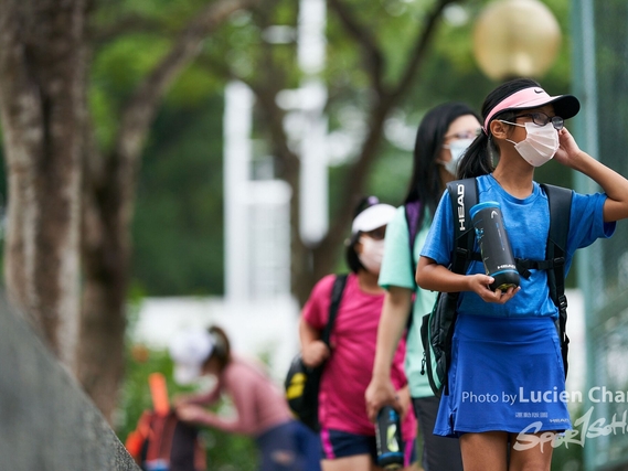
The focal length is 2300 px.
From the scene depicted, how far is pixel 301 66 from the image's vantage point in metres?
28.9

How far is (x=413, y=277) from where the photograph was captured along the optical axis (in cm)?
846

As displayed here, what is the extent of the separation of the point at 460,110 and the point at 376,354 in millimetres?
985

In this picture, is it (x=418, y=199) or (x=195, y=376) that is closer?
(x=418, y=199)

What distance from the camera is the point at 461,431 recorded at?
6.55 metres

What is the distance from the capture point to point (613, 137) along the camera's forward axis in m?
14.7

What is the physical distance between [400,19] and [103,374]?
6146 millimetres

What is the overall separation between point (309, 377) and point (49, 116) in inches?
218

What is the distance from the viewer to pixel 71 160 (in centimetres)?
1557

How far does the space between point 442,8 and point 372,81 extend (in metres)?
2.20

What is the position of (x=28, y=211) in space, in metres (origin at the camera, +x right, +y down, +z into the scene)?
(-1.93, -0.16, 15.51)

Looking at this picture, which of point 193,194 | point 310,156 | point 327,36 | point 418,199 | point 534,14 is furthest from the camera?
point 193,194

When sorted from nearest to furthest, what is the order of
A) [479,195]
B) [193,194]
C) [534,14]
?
[479,195] → [534,14] → [193,194]

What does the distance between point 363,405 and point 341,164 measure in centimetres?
4303

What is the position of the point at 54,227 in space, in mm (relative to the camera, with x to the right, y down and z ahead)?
(-1754, -52, 15537)

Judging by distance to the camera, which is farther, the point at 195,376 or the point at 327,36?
the point at 327,36

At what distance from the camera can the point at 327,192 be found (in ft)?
187

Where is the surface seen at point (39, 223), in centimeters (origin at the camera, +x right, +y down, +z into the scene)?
(-185, -8, 1549)

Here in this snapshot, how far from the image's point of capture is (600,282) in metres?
16.2

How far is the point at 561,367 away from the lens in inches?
261

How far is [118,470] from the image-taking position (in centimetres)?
630

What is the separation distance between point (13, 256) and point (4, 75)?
135 cm

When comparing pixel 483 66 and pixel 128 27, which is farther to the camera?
pixel 128 27
